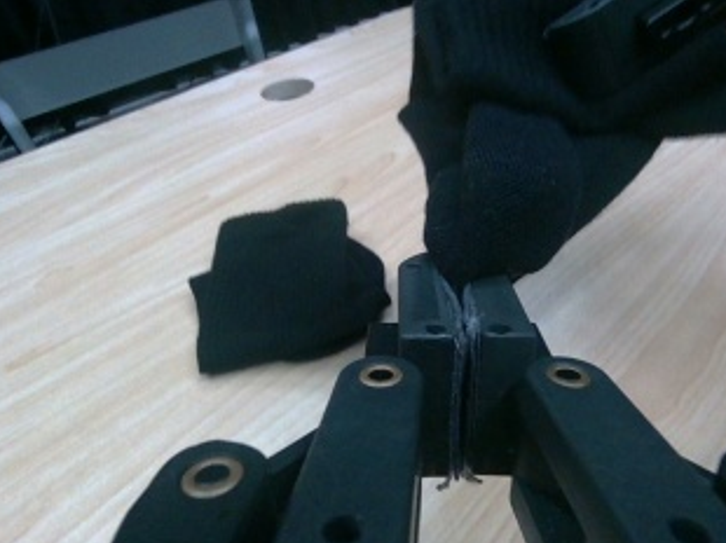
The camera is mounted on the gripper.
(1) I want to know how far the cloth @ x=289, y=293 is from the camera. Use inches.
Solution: Approximately 9.3 in.
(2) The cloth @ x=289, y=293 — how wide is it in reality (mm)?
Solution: Approximately 94 mm.
